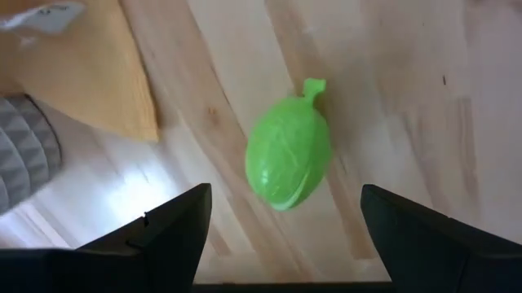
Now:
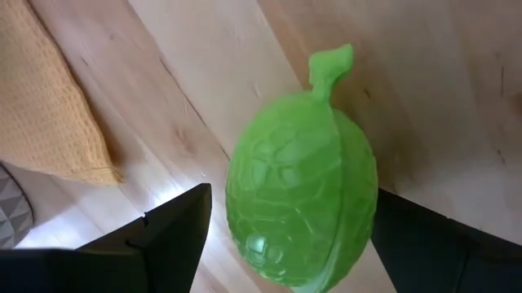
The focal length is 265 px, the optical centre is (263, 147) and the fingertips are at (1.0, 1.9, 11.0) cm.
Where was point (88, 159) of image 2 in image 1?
[140, 122]
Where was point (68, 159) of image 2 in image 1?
[124, 119]
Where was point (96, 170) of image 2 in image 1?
[145, 129]
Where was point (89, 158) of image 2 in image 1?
[141, 121]
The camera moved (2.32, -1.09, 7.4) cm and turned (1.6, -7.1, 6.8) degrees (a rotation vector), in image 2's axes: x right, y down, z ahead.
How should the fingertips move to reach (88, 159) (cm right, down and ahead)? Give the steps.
In image 1: (140, 122)
Lens distortion: small
With the camera's turn undone = (140, 122) rotated by (-1.6, 7.1, -6.8) degrees = (176, 143)
Shift in x = 176 - 88 = 88 px
Pixels from centre = 176 - 263 = -87 px
Depth = (focal length * move right - pixels from centre * move ahead) / shift = (265 * 2.32 - (-87) * 7.4) / 88 = (614.8 - (-643.8)) / 88 = 1258.6 / 88 = 14.3 cm
Right of the camera = (x - centre x) * depth / focal length = (88 - 263) * 14.3 / 265 = -9.4 cm
Down from the camera = (y - centre y) * depth / focal length = (159 - 147) * 14.3 / 265 = 0.6 cm
From the fingertips = (right, down, depth) - fingertips = (-9.4, 0.6, 14.3) - (1.0, 1.9, 11.0) = (-10.4, -1.3, 3.3) cm
Between the fingers? no
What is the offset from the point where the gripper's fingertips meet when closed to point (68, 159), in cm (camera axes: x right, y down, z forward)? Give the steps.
In image 1: (124, 119)
Lens distortion: small
With the camera's turn undone = (124, 119) rotated by (-1.6, 7.1, -6.8) degrees = (162, 142)
Shift in x = 162 - 68 = 94 px
Pixels from centre = 162 - 263 = -101 px
Depth = (focal length * move right - pixels from centre * move ahead) / shift = (265 * 2.32 - (-101) * 7.4) / 94 = (614.8 - (-747.4)) / 94 = 1362.2 / 94 = 14.5 cm
Right of the camera = (x - centre x) * depth / focal length = (68 - 263) * 14.5 / 265 = -10.7 cm
Down from the camera = (y - centre y) * depth / focal length = (159 - 147) * 14.5 / 265 = 0.7 cm
From the fingertips = (right, down, depth) - fingertips = (-10.7, 0.7, 14.5) - (1.0, 1.9, 11.0) = (-11.7, -1.2, 3.5) cm
Between the fingers? no
